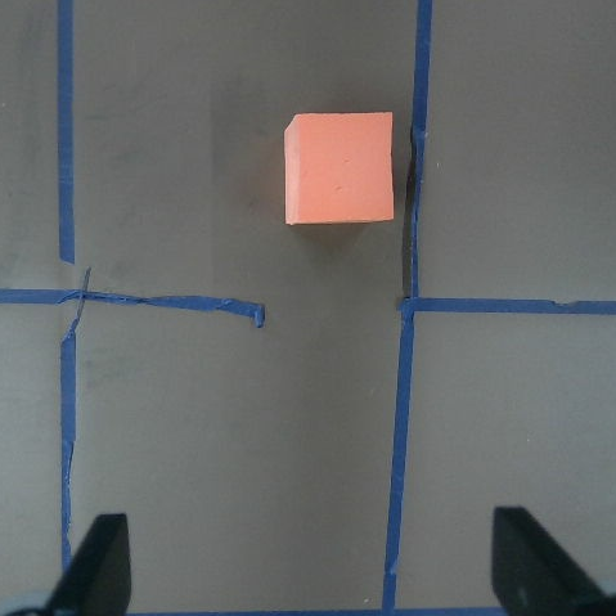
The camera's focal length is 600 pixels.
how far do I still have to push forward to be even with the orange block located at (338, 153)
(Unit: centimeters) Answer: 20.1 centimeters from the fingertips.
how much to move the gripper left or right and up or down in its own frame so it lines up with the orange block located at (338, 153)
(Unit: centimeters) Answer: Move 3.1 centimeters to the right and 12.8 centimeters up.
